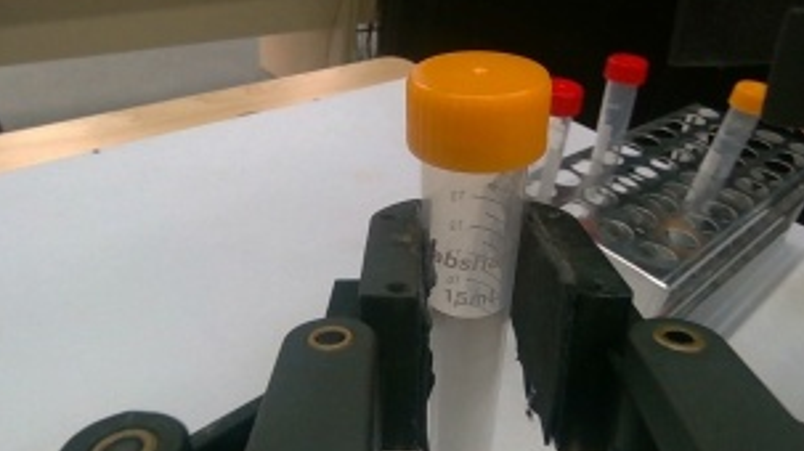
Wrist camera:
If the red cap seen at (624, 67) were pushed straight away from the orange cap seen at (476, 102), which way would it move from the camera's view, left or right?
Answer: right
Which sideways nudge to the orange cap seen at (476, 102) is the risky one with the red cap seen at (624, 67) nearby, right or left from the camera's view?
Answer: right
